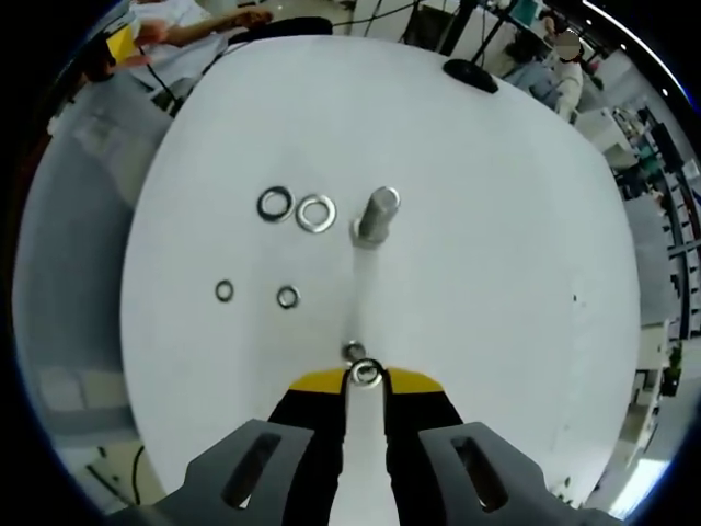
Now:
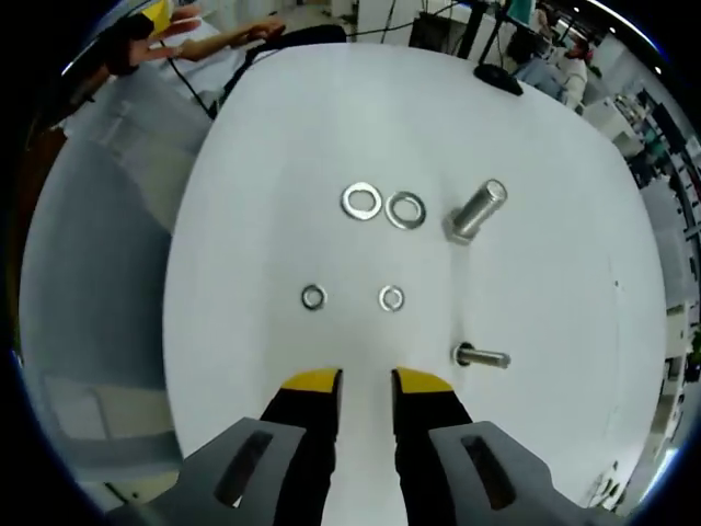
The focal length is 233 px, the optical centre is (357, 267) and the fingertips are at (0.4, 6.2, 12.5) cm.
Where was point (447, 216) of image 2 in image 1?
[353, 221]
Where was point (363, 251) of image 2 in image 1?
[269, 252]
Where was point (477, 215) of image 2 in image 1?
[375, 222]
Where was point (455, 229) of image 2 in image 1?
[361, 234]
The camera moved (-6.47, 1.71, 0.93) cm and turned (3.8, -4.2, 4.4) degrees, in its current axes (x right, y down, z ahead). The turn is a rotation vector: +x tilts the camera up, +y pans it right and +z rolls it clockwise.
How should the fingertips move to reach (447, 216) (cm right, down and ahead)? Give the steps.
Same point in image 1: (353, 221)
Lens distortion: too large to triangulate
Depth by eye ≈ 19.3 cm
Right of the camera ≈ 8.0 cm
Down from the camera ≈ -4.6 cm
From the fingertips = (right, down, depth) - fingertips = (8.0, -4.6, 19.3) - (0.4, 6.2, 12.5) = (7.6, -10.8, 6.8) cm
Between the fingers? no
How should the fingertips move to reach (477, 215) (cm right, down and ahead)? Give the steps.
Same point in image 1: (375, 222)
Lens distortion: too large to triangulate
Depth by eye ≈ 14.9 cm
Right of the camera ≈ 8.6 cm
Down from the camera ≈ -3.8 cm
From the fingertips = (right, down, depth) - fingertips = (8.6, -3.8, 14.9) - (0.4, 6.2, 12.5) = (8.2, -10.0, 2.4) cm
Between the fingers? no
